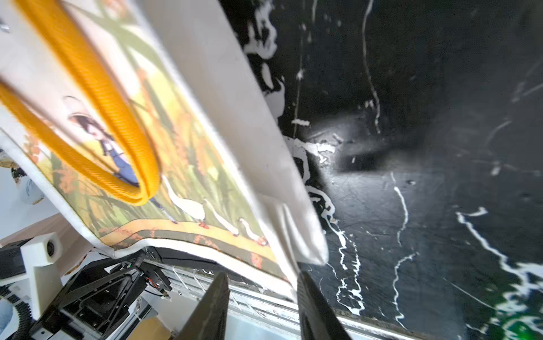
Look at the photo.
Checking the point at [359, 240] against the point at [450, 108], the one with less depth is the point at [450, 108].
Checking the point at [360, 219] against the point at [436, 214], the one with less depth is the point at [436, 214].
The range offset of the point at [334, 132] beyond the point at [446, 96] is 28 mm.
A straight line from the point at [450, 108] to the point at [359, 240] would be 93 mm long.
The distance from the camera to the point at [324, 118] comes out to 107 mm.
